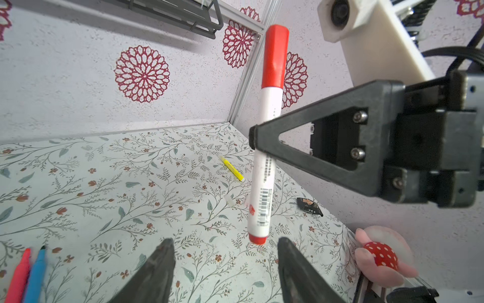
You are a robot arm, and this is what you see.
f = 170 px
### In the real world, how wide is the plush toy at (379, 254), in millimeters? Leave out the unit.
155

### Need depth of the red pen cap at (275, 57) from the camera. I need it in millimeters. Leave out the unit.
117

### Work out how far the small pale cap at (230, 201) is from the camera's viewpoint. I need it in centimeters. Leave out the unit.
48.3

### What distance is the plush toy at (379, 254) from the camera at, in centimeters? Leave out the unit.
43.4

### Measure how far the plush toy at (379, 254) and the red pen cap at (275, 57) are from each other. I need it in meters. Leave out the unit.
0.570

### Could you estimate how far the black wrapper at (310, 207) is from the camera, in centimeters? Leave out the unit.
55.2

